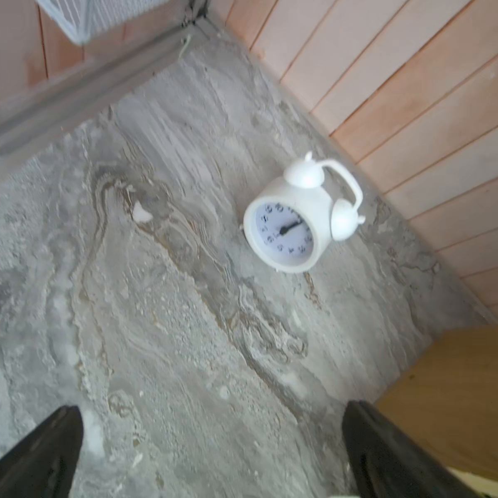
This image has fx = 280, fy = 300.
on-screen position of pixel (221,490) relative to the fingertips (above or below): Below.
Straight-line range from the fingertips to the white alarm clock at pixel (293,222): 0.21 m.
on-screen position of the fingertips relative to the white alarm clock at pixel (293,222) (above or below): Below.
